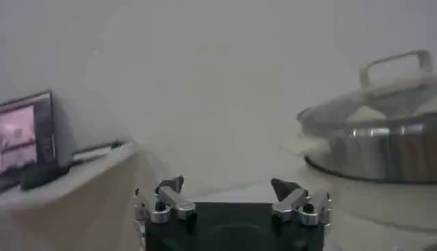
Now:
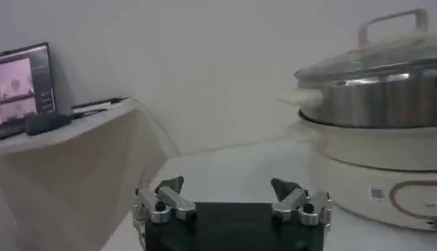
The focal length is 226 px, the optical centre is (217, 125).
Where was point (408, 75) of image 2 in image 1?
[421, 127]
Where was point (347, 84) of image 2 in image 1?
[354, 133]
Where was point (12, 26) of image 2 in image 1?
[19, 77]
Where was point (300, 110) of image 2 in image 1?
[307, 156]
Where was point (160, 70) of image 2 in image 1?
[160, 112]
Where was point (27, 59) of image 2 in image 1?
[31, 107]
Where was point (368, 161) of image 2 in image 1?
[388, 216]
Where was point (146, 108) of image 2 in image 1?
[147, 149]
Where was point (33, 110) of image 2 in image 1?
[34, 158]
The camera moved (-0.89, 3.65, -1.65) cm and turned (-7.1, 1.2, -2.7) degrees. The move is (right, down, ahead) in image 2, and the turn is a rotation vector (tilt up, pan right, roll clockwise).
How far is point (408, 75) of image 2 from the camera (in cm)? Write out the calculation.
Match in image 1: (421, 127)
Lens distortion: small
Without the rotation = (421, 127) rotated by (7.1, -1.2, 2.7) degrees = (414, 109)
Shift in y = 109 - 75 = 34 px
Pixels from centre = 109 - 125 = -16 px
Depth = (focal length * move down - pixels from centre * move ahead) / shift = (226 * 3.65 - (-16) * (-1.65)) / 34 = (824.9 - 26.4) / 34 = 798.5 / 34 = 23.5 cm
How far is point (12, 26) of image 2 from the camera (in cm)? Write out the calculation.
Match in image 1: (19, 77)
Lens distortion: small
Without the rotation = (19, 77) rotated by (7.1, -1.2, 2.7) degrees = (6, 35)
Shift in y = 35 - 26 = 9 px, too small to triangulate
Depth ≈ 72.9 cm
